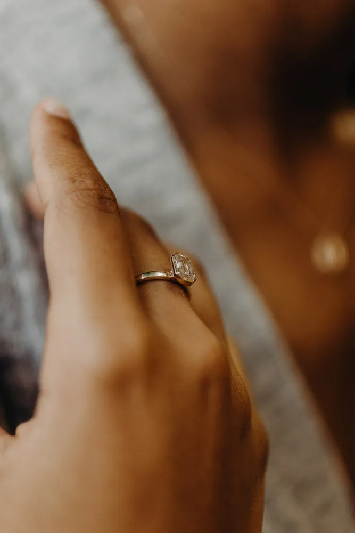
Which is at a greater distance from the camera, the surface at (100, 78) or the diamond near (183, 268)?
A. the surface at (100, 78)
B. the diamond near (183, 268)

A

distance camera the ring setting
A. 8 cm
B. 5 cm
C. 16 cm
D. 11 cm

C

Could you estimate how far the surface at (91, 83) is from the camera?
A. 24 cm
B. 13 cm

A

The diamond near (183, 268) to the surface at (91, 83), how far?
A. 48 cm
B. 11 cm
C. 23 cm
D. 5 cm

B

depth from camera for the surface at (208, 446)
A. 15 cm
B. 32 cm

A

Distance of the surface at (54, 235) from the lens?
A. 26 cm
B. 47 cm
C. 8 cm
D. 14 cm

D

